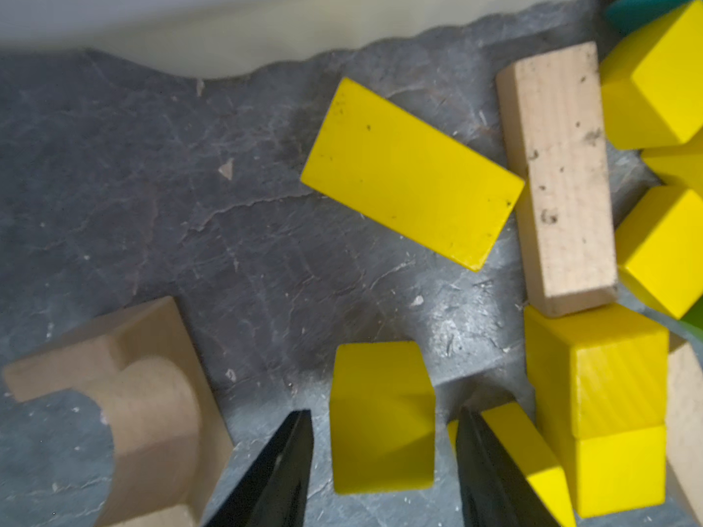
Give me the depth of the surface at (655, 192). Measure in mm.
About 101 mm

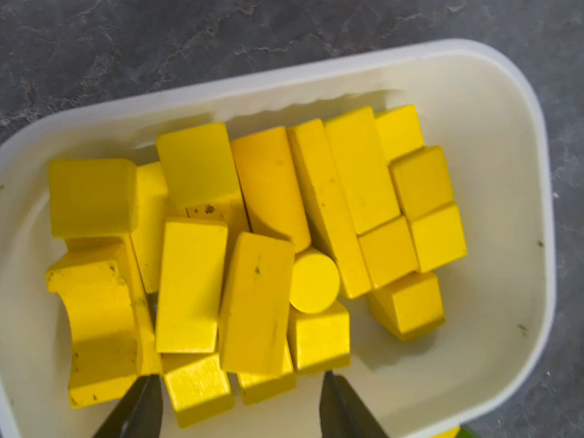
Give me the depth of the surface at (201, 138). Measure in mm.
About 139 mm

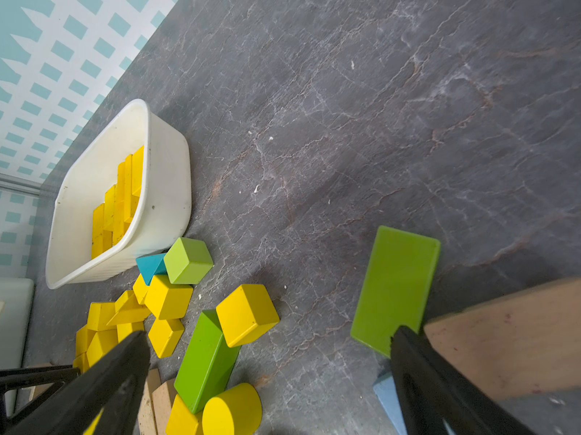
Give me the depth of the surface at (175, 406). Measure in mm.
About 187 mm

